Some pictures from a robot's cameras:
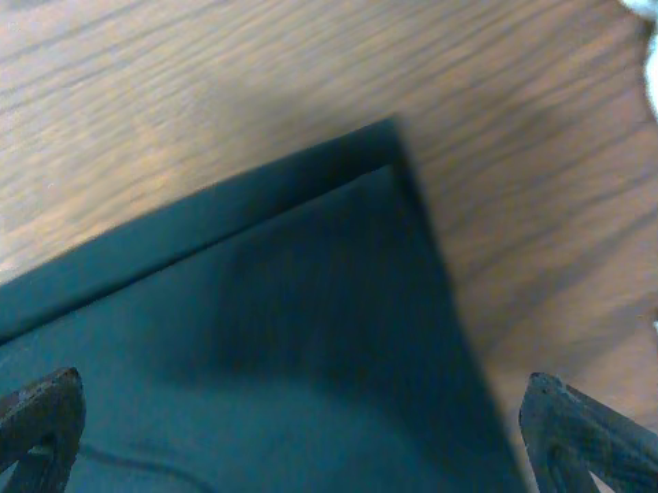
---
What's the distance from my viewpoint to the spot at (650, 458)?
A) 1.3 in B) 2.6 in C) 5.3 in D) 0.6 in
B)
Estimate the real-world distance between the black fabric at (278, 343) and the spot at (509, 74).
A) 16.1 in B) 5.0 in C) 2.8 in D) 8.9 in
B)
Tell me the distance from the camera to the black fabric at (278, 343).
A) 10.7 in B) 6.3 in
B)
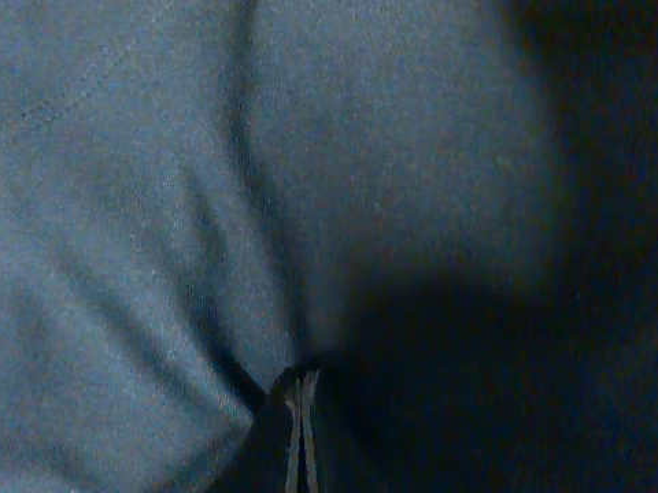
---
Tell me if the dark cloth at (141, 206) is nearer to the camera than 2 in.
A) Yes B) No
B)
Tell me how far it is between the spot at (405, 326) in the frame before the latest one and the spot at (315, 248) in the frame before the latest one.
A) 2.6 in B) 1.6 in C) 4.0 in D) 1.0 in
B)
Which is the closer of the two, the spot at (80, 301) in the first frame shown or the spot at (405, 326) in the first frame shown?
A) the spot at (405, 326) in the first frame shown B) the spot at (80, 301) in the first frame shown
A)
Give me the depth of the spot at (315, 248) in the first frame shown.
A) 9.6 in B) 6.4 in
B)
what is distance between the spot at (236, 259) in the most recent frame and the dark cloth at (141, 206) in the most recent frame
1.1 in.
